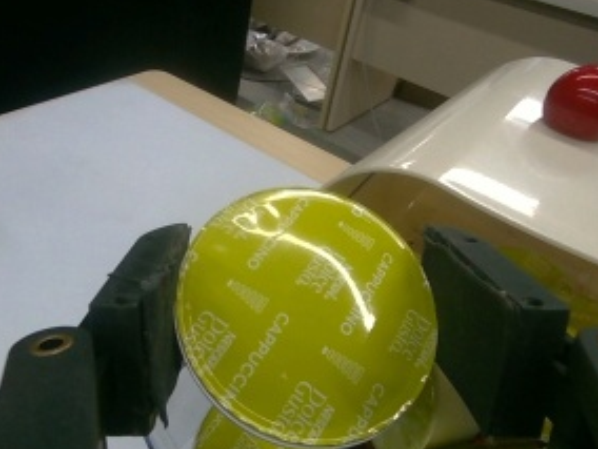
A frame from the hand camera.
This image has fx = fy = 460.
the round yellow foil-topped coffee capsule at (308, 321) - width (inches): 2.0
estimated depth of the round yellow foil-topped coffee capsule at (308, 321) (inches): 3.4
